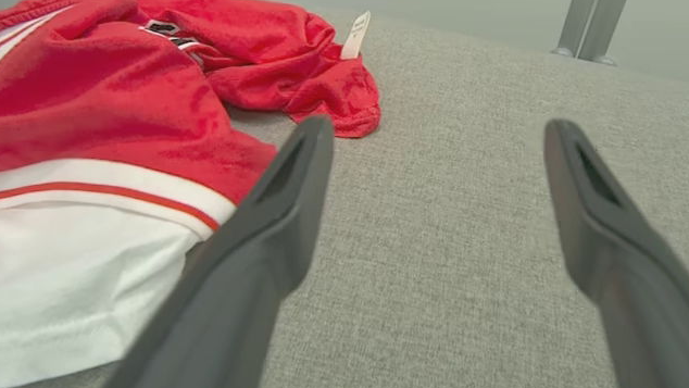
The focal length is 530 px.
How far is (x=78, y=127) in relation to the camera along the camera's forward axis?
243mm

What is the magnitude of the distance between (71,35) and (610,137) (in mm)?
316

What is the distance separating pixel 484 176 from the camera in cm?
29.7

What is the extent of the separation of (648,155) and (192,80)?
0.276 m

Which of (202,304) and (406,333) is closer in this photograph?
(202,304)

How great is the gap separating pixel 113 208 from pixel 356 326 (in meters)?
0.111

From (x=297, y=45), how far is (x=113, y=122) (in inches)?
4.64

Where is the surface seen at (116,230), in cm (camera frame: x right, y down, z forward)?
(-8.8, 1.3, 22.5)

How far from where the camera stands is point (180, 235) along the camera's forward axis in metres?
0.224

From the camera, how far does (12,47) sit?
0.858 feet

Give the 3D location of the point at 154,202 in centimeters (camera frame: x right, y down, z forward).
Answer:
(-7.5, 0.2, 22.9)

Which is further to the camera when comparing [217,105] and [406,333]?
[217,105]

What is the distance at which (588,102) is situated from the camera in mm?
371

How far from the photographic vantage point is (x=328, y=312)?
0.778 ft

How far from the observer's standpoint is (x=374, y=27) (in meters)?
0.454

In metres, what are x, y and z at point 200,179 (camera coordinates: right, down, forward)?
(-0.059, -0.007, 0.234)

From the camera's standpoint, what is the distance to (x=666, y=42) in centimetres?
70.6

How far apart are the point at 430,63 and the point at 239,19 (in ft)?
0.490

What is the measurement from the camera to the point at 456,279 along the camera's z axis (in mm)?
248

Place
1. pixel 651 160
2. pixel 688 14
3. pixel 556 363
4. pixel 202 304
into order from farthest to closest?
pixel 688 14 → pixel 651 160 → pixel 556 363 → pixel 202 304

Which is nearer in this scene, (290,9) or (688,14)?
(290,9)

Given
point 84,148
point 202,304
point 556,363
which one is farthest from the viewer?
point 84,148

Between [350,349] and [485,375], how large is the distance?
5.5cm
